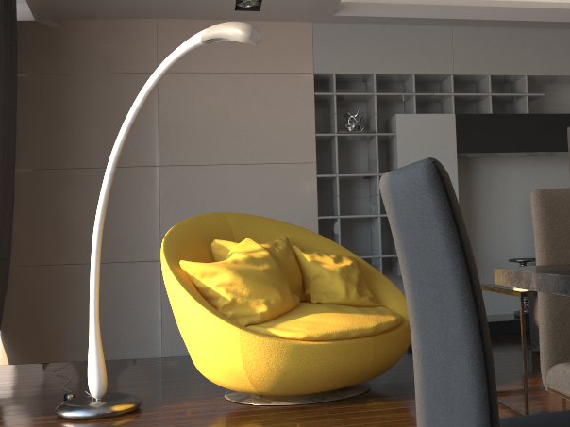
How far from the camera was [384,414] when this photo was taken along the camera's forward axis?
3.91 m

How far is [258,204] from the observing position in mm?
6380

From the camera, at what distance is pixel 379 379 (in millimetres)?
4828

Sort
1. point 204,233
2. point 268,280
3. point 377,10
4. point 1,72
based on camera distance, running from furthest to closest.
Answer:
1. point 377,10
2. point 1,72
3. point 204,233
4. point 268,280

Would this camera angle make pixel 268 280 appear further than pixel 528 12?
No

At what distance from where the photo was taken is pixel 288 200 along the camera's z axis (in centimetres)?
640

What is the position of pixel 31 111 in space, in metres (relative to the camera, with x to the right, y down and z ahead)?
(-1.82, -0.75, 6.41)

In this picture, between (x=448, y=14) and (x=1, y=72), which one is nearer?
(x=1, y=72)

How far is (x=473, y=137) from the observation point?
21.5 ft

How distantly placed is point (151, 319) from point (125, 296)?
0.81ft

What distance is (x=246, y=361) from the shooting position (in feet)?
13.1

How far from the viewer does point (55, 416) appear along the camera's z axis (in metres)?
4.41

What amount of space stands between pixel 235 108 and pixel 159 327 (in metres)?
1.70

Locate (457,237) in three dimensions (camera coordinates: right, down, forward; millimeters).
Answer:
(249, 35, 1189)

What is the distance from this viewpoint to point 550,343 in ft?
7.48

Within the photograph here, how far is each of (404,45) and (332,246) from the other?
6.79 feet

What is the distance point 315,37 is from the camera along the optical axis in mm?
6453

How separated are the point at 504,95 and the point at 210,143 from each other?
238 cm

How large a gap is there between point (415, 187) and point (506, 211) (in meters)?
5.92

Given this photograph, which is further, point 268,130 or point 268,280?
point 268,130

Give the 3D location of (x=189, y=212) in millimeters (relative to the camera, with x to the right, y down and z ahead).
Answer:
(-694, -11, 6333)

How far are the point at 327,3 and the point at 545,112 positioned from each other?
233 cm

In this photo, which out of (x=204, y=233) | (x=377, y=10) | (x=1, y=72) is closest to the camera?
(x=204, y=233)
